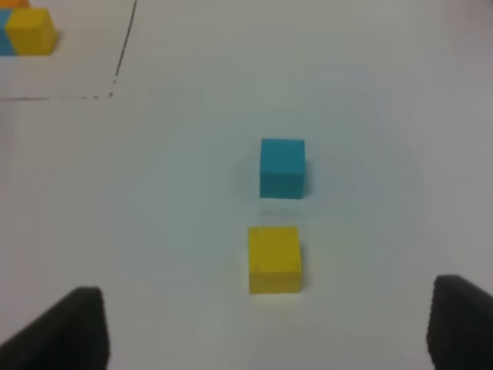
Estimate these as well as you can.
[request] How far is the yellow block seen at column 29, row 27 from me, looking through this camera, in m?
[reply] Approximately 0.548 m.
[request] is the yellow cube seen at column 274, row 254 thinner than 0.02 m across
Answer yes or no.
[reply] no
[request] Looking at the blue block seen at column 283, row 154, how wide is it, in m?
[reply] My estimate is 0.039 m.
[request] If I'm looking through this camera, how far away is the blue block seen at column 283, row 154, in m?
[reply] That's 0.418 m.
